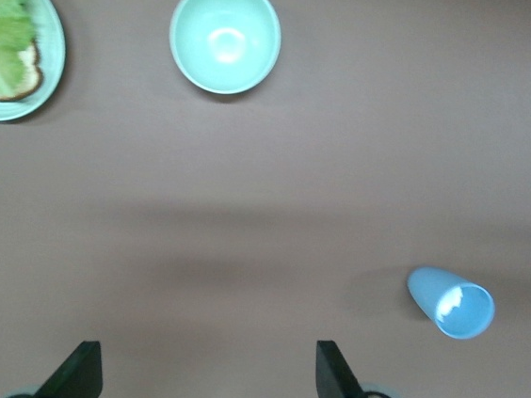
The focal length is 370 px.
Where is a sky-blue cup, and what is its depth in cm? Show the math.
Pixel: (458, 305)
Opposite edges: (437, 326), (460, 277)
Size in pixels = √((460 − 437)² + (326 − 277)²) = 54 px
True size ≈ 7.4 cm
Depth = focal length × true size / size in pixels = 370 × 7.4 / 54 = 50.7 cm
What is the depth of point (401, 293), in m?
0.587
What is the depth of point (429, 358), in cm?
61.2
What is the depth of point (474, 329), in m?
0.491
